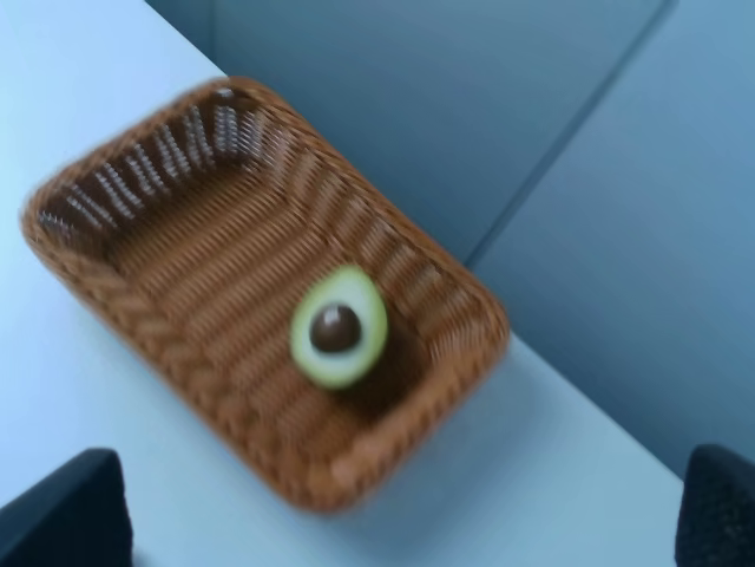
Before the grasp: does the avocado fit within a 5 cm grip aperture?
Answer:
No
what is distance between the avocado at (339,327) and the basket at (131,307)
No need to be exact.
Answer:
~13 cm
